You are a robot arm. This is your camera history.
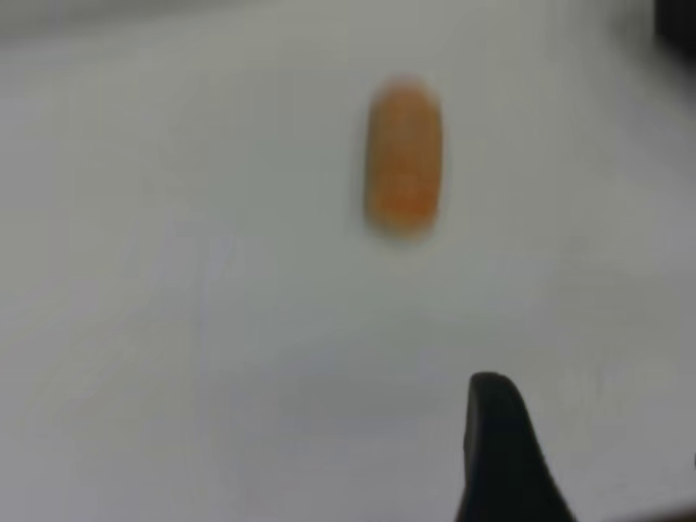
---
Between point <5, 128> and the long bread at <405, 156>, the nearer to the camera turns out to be the long bread at <405, 156>.
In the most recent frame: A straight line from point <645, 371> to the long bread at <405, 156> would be 9.2 in long.
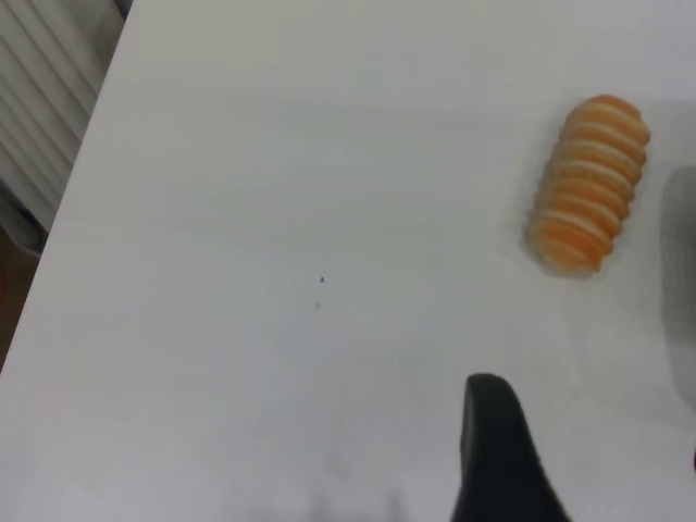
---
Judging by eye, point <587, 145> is 18.9 in from the camera.
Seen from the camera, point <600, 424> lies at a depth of 17.6 in.
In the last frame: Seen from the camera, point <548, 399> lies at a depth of 17.8 in.
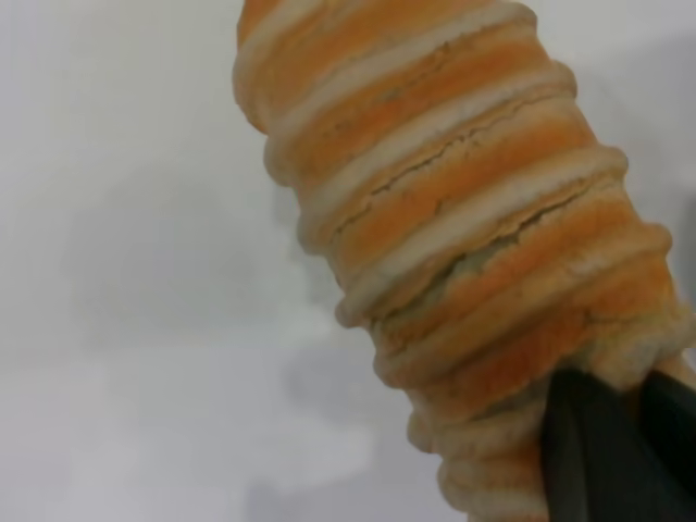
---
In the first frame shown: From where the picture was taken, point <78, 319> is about 20.3 in away.
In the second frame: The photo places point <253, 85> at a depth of 22.1 in.
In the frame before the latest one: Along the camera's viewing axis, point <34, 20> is 24.6 in out.
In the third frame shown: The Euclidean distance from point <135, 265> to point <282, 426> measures 3.6 in.
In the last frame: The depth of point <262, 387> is 10.5 in.
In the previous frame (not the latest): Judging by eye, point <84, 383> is 18.5 in from the camera.
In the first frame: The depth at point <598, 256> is 20.3 in.
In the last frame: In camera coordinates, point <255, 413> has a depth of 10.5 in.
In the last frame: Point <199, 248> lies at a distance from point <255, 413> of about 2.8 in.
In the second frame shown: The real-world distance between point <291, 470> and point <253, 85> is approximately 12.4 in.
